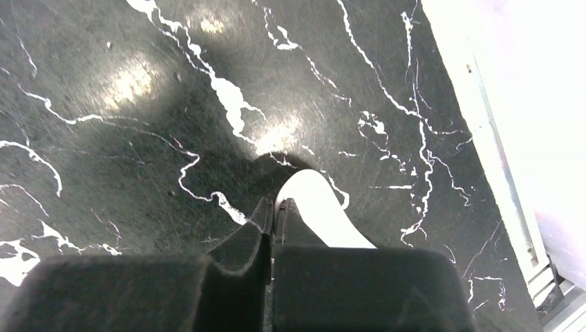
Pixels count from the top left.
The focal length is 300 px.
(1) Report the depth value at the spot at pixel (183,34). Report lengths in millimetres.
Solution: 127 mm, roughly.
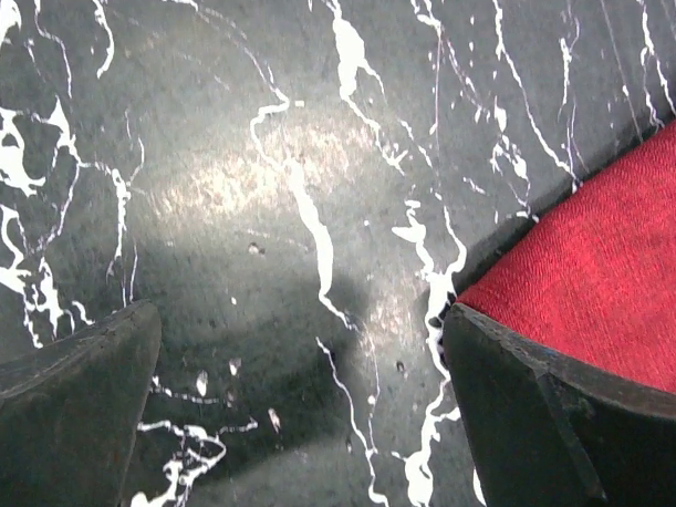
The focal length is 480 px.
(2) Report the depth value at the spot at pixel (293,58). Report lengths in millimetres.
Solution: 169 mm, roughly.
